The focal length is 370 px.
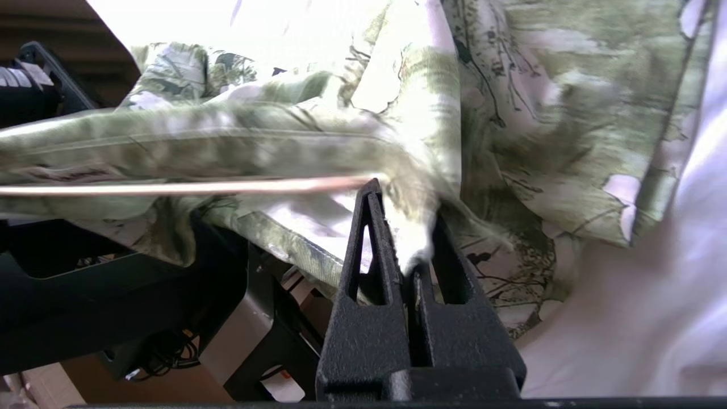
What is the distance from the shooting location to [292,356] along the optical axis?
44.0 centimetres

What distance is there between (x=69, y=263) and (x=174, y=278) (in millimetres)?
98

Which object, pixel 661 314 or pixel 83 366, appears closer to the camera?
pixel 661 314

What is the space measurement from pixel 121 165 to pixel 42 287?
0.768 ft

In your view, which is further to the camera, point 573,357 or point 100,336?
point 100,336

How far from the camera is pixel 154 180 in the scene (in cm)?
18.1

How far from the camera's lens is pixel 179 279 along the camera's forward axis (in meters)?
0.404

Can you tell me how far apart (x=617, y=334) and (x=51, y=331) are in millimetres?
448

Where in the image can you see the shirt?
(511, 113)

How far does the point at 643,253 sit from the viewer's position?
0.212 m

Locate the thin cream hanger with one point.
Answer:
(170,186)

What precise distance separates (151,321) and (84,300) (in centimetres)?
9.3

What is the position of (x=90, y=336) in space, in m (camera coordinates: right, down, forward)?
(-0.268, 0.126, 0.354)

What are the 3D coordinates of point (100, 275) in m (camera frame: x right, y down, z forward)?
(-0.253, 0.066, 0.348)

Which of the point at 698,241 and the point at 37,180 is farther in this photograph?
the point at 698,241

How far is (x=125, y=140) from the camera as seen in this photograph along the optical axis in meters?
0.165

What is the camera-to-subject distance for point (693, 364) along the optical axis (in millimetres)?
220

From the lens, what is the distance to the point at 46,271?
0.344 metres

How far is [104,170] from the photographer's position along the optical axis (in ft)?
0.567
